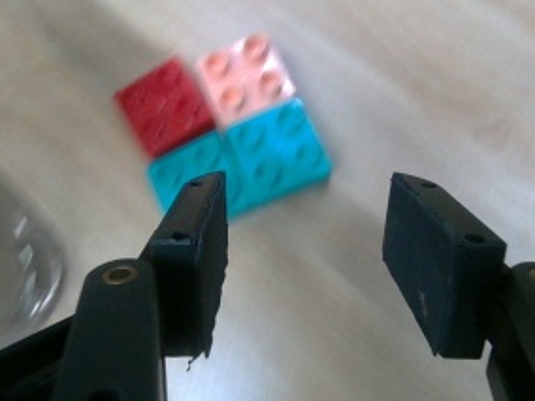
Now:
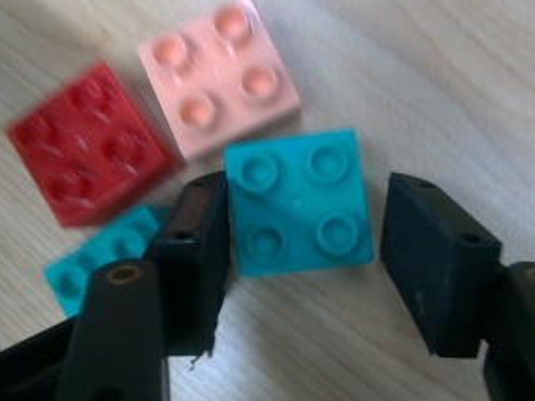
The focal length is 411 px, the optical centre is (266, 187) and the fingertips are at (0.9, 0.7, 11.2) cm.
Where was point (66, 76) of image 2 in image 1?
[152, 66]
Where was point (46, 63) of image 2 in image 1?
[134, 63]
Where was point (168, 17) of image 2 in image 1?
[217, 38]
